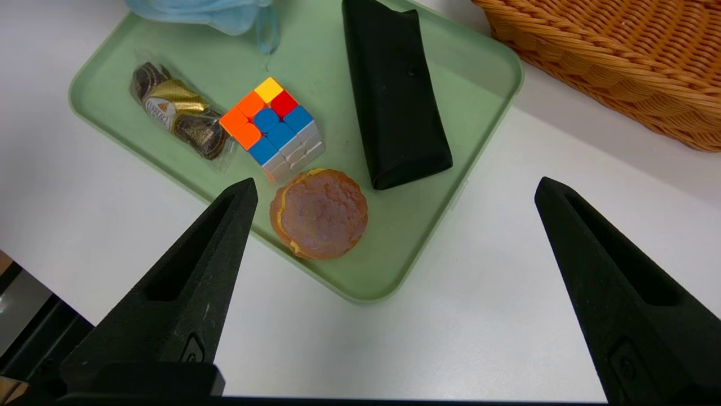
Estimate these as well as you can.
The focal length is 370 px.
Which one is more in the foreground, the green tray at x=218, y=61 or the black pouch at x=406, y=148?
The closer one is the black pouch.
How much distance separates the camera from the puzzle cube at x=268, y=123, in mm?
About 286 mm from the camera.
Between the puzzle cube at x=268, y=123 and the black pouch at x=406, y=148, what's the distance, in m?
roughly 0.111 m
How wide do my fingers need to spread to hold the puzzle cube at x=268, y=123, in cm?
roughly 7.4 cm
